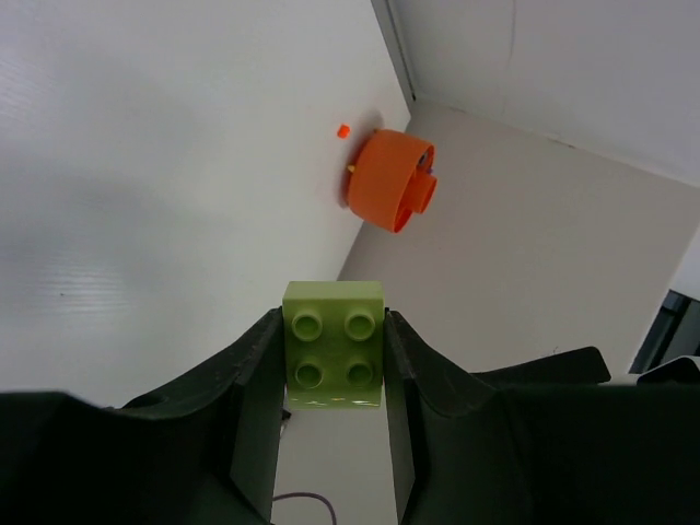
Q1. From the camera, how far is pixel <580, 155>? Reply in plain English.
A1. I'd say 80.7 centimeters.

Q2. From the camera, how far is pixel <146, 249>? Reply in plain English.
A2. I'd say 32.9 centimeters.

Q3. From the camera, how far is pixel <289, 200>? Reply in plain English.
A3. I'd say 51.4 centimeters.

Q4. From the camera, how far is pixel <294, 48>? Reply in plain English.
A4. I'd say 39.1 centimeters.

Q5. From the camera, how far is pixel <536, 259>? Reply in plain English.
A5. I'd say 82.1 centimeters.

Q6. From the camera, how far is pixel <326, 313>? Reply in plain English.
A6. I'd say 13.6 centimeters.

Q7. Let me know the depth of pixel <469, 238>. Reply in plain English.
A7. Roughly 85.3 centimeters from the viewpoint.

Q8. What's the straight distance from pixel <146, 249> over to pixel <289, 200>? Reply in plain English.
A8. About 21.3 centimeters apart.

